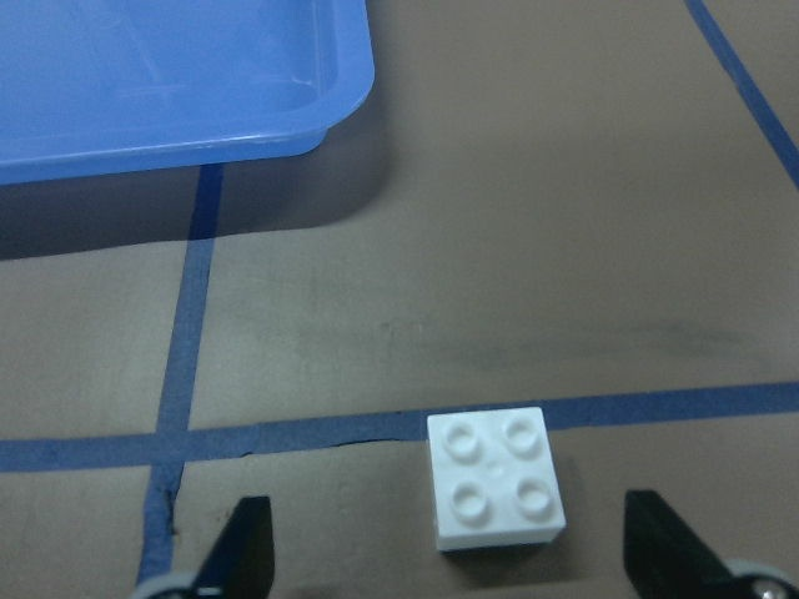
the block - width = 1.3 inches
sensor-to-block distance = 6.0 inches
